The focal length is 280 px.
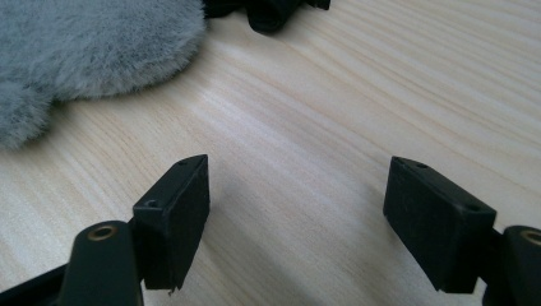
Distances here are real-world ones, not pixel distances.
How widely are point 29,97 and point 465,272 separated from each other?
161mm

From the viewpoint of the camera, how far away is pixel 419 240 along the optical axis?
73mm

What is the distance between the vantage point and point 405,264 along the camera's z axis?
0.10 m

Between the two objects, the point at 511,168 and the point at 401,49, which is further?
the point at 401,49

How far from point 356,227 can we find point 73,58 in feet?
0.45

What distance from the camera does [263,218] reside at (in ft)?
0.35

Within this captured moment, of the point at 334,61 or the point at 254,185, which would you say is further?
the point at 334,61

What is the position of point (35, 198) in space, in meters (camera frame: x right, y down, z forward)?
(-0.094, 0.018, 0.110)

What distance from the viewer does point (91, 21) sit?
0.389 ft

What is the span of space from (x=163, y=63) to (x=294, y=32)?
72mm

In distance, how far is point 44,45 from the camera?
11.7cm

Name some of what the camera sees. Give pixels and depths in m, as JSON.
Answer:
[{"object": "fluffy mitten", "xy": [83, 45], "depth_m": 0.117}]

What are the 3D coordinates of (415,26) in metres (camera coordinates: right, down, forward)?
(0.082, -0.072, 0.156)

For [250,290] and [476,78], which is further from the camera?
[476,78]

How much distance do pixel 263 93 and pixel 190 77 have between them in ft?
0.12

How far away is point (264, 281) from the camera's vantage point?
3.81 inches

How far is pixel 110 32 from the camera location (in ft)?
0.39

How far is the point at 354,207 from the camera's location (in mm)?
109
